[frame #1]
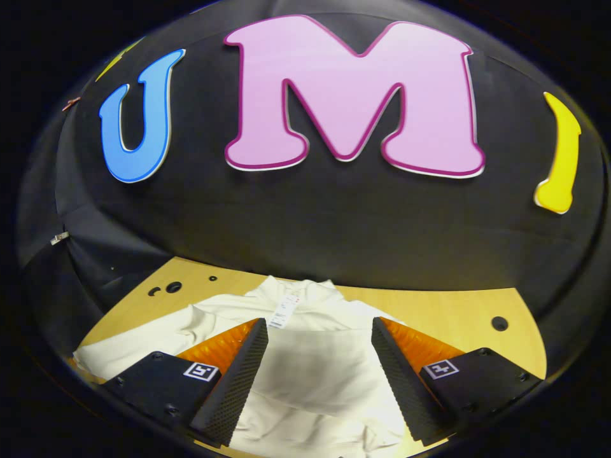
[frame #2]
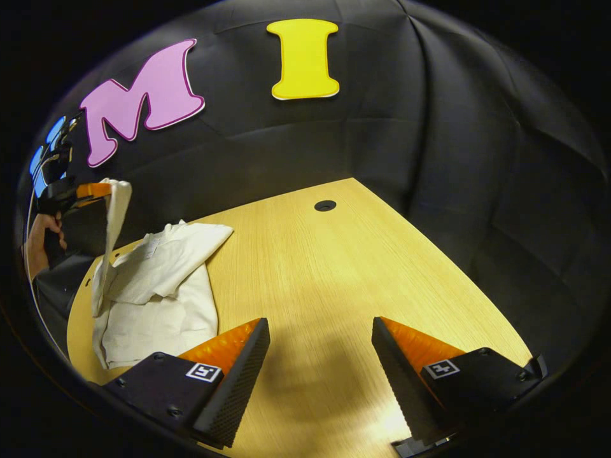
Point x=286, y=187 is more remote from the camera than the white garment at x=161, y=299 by 0.299 meters.
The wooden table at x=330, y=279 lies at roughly 0.314 meters from the camera.
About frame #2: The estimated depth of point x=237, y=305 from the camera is 0.296 meters.
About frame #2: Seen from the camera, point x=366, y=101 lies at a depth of 0.456 meters.
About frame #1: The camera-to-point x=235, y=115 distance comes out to 0.224 meters.
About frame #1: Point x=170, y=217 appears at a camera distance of 0.405 meters.
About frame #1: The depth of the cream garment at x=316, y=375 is 0.245 meters.
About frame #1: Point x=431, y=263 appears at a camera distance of 0.345 meters.
